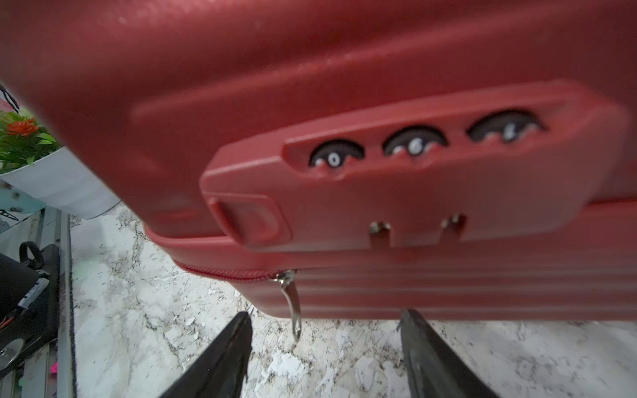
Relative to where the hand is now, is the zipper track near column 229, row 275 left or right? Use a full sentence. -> In the photo, the zipper track near column 229, row 275 is found to the left of the gripper.
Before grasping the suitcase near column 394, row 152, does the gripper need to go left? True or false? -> False.
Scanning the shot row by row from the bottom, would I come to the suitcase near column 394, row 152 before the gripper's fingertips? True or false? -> False.
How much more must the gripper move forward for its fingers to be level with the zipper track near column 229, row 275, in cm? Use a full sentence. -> The zipper track near column 229, row 275 lies ahead of the gripper tips, along the gripper axis, by 2.4 cm.
